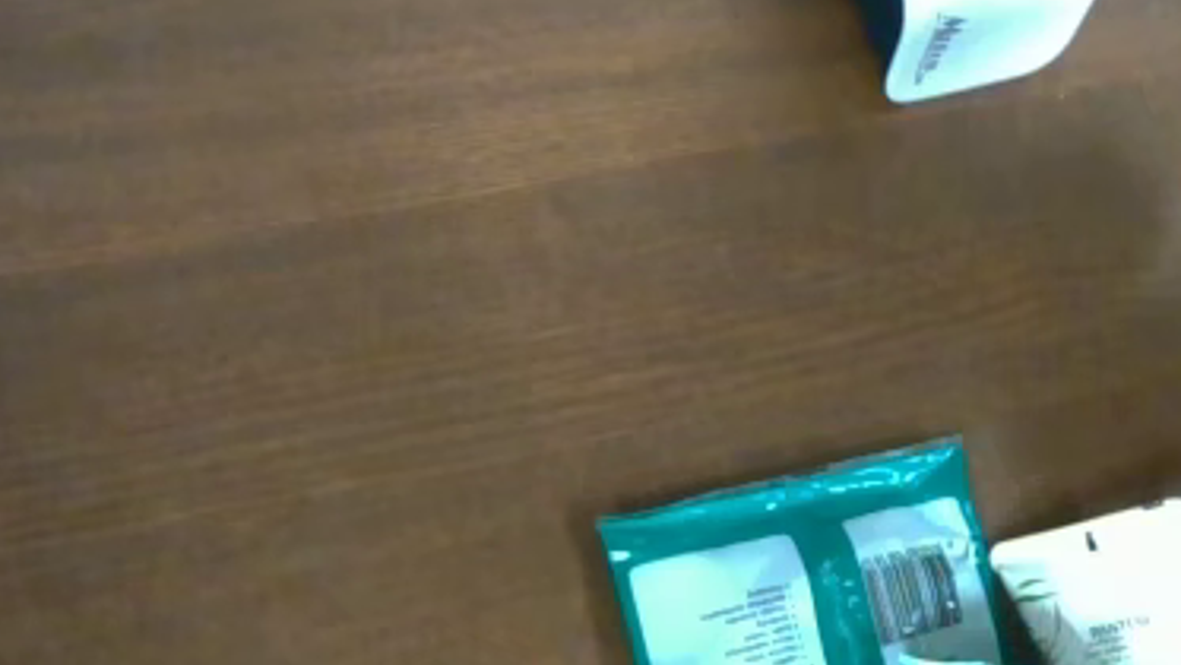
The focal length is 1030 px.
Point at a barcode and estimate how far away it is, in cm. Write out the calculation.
Position in the image: (907, 577)
Edges: (902, 552), (922, 632)
Size in the image = sqrt((922 - 902)^2 + (632 - 552)^2) = 82 px
Physical size ≈ 2.9 cm
Depth = focal length * physical size / size in the image = 1030 * 2.9 / 82 = 36.4 cm
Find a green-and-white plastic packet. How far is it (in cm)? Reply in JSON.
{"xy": [793, 577], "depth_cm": 36.3}
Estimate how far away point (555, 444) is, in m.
0.380
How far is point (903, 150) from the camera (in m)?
0.440
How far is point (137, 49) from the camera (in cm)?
38.9
